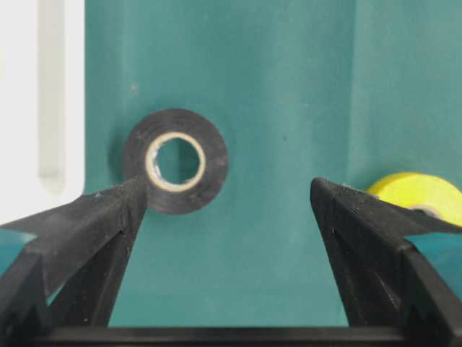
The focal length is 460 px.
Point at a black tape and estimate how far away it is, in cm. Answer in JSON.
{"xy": [210, 163], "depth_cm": 28.5}
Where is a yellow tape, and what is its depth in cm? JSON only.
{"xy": [415, 189], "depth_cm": 29.0}
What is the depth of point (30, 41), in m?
0.292
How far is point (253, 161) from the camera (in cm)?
30.4
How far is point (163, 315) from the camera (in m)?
0.312
